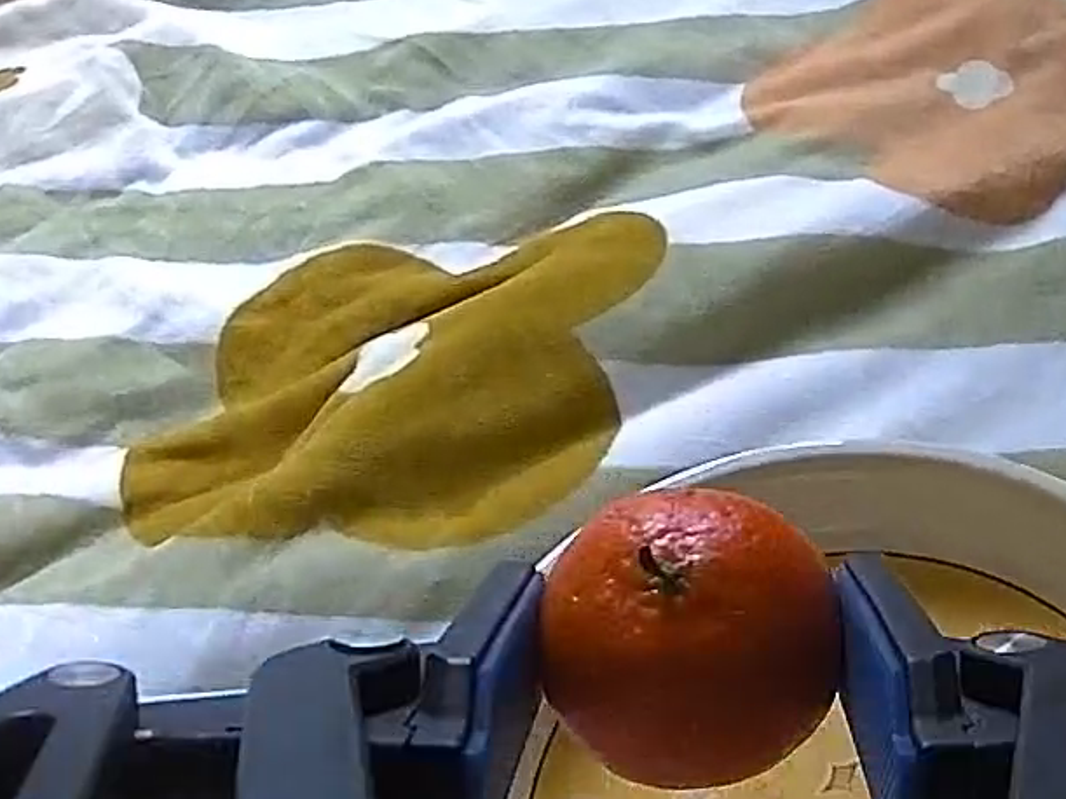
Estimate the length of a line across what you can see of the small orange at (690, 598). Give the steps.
Physical span ≈ 3.2 cm
Edge pixels: (690, 489), (690, 787)
Span in the image = 787 − 489 = 298 px
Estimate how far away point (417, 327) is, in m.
0.650
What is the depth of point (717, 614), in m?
0.127
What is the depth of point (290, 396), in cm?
64.1
